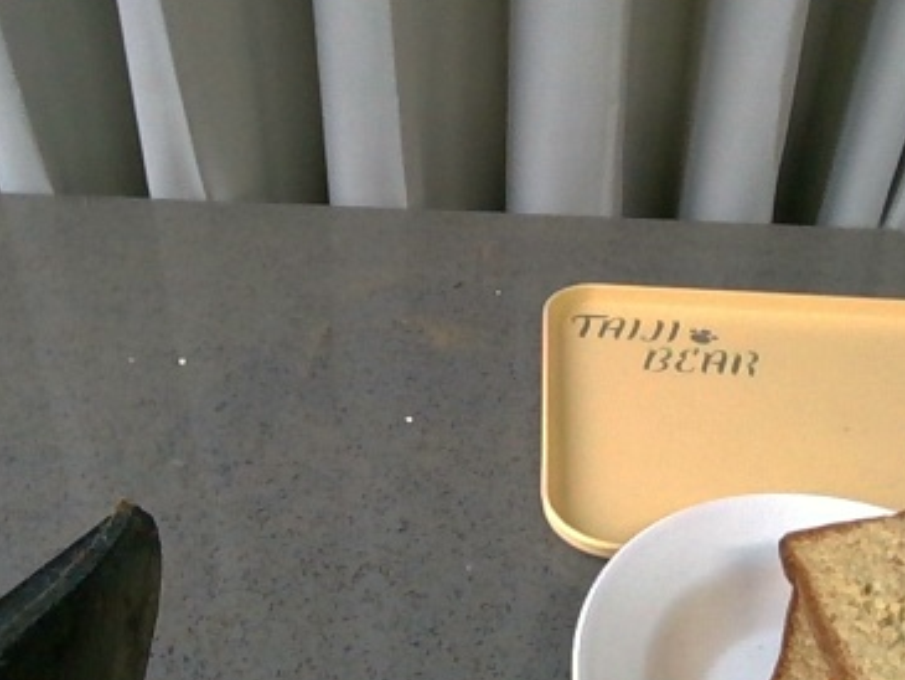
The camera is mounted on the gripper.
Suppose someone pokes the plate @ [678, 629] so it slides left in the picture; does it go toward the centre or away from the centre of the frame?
Toward the centre.

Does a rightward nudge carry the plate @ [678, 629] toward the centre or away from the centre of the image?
Away from the centre.

